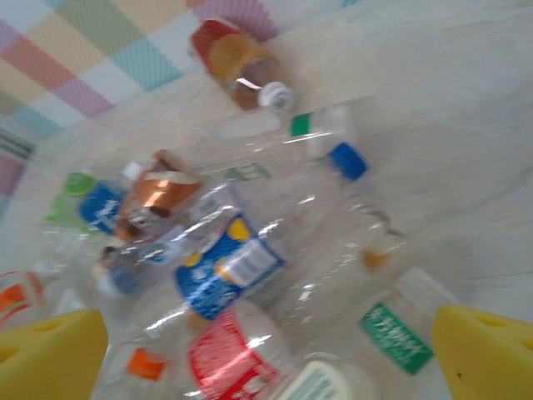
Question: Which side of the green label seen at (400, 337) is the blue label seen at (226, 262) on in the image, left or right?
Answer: Left

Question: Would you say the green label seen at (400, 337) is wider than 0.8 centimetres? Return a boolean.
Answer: True

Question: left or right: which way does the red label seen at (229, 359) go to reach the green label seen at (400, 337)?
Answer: Right

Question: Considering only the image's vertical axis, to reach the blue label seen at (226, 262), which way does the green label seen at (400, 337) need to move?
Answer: Up

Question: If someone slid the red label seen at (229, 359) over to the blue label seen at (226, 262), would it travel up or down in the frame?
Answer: Up

